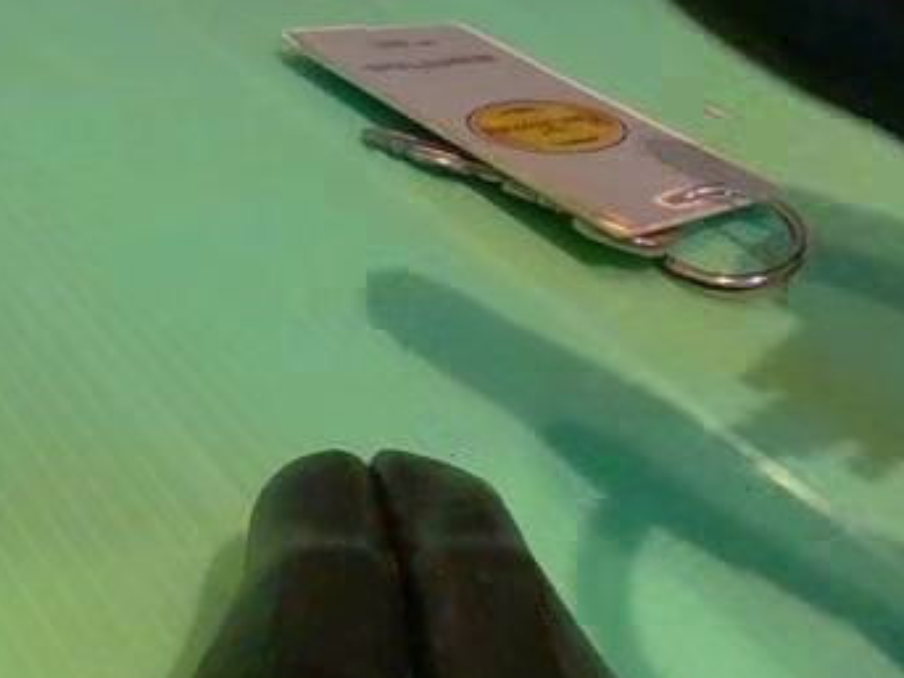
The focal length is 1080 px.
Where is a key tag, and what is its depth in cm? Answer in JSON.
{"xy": [636, 188], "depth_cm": 18.7}
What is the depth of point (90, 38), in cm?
21.2
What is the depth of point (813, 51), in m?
0.089
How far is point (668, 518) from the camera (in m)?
0.133
